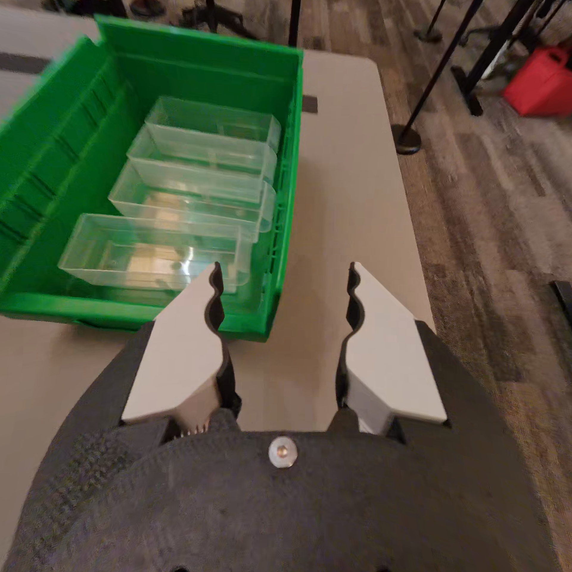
Where along the depth axis is the point at (x=559, y=538), counting from the camera? (Unit: cm)
74.0
How far into the scene is the point at (x=566, y=355), counting from the camera? (Unit: cm)
98.7
how far apart the point at (x=37, y=431) and the point at (x=438, y=329)
(Unit: cm)
113.4
